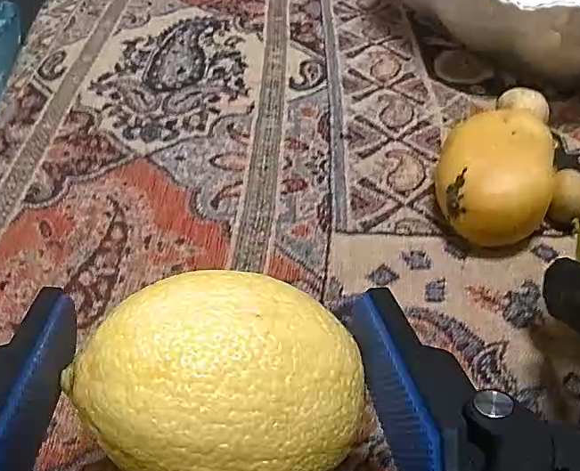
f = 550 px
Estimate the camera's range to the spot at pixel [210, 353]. Its depth is about 9.6cm.
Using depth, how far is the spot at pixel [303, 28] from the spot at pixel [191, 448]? Approximately 27.2cm.
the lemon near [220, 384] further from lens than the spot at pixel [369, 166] no
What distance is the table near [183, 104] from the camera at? 25.6cm or so.
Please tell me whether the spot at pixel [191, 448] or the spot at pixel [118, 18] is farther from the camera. Looks like the spot at pixel [118, 18].
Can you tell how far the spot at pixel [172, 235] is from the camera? I'd estimate 20.3cm.
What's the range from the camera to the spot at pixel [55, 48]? Its depth is about 28.8cm.
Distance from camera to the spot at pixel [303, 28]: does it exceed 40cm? no
